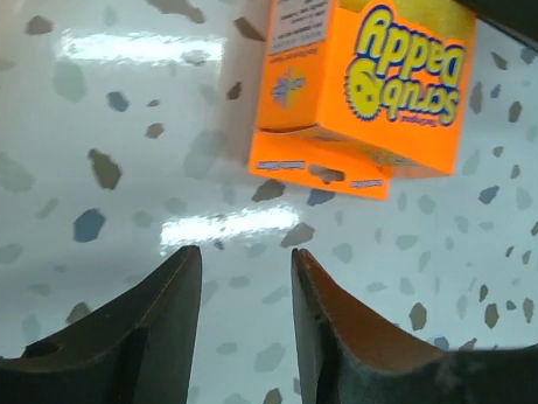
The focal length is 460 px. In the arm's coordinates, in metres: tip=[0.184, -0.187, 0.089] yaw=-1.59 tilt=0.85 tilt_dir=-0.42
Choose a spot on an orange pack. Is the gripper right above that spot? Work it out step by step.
Orange pack: at (372, 40)
Going straight down, the gripper lands at: (183, 219)
Offset right in the image ~ 0.068 m
Offset up in the image ~ 0.081 m
Image right, in the arm's axes = (cos(yaw), sin(yaw)) = (cos(-1.59), sin(-1.59)) = (-0.019, -1.000)
Image up, in the arm's axes = (-sin(yaw), cos(yaw)) = (1.000, -0.019)
Move = offset right * image right + offset up * image up = 0.068 * (-0.019, -1.000) + 0.081 * (1.000, -0.019) = (0.080, -0.070) m
New position = tip + move = (0.184, -0.187) + (0.080, -0.070) = (0.264, -0.257) m
Length of the move = sqrt(0.080**2 + (-0.070)**2) = 0.106 m
Lined up (within 0.02 m)? 0.106 >= 0.02, so no
